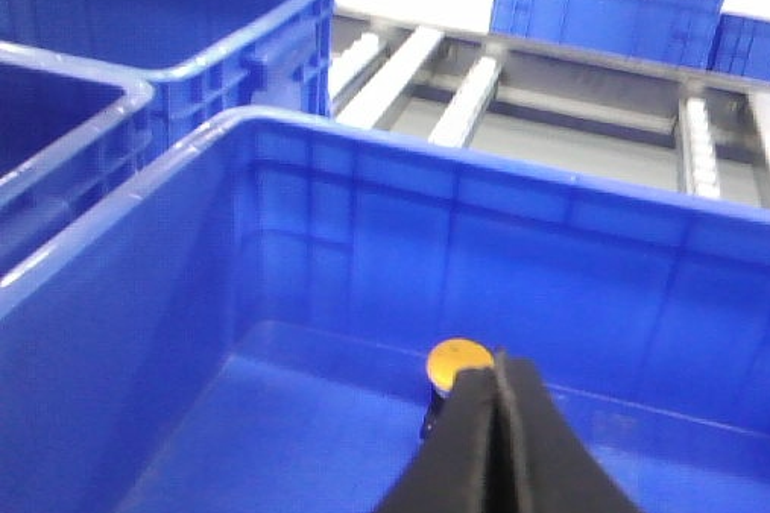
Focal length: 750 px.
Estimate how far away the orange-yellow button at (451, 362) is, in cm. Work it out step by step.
True size ~ 3.6 cm
Opposite edges: (428, 377), (480, 345)
Size in pixels = sqrt((480 - 428)**2 + (377 - 345)**2) = 61 px
Distance from the camera = focal length * true size / size in pixels = 750 * 3.6 / 61 = 44.3 cm
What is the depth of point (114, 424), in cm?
37.3
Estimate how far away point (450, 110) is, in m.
0.930
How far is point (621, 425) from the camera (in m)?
0.491
